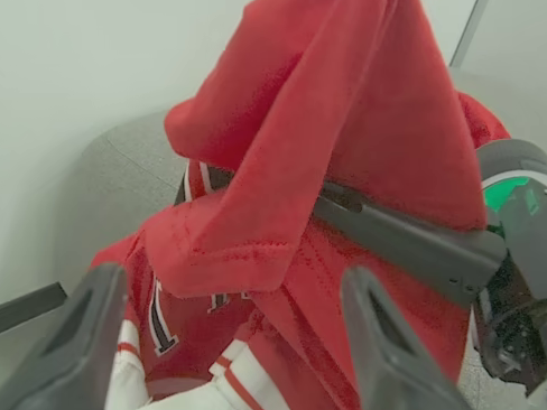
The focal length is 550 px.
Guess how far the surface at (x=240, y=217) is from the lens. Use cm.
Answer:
Roughly 17.6cm from the viewpoint.
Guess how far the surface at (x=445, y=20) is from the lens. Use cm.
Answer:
Roughly 136.0cm from the viewpoint.
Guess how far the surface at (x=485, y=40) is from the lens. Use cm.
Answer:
Roughly 133.5cm from the viewpoint.
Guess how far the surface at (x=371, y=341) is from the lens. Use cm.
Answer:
Roughly 10.3cm from the viewpoint.
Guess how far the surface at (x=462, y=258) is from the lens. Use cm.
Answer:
Roughly 20.4cm from the viewpoint.
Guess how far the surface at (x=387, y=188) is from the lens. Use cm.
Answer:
Roughly 20.6cm from the viewpoint.
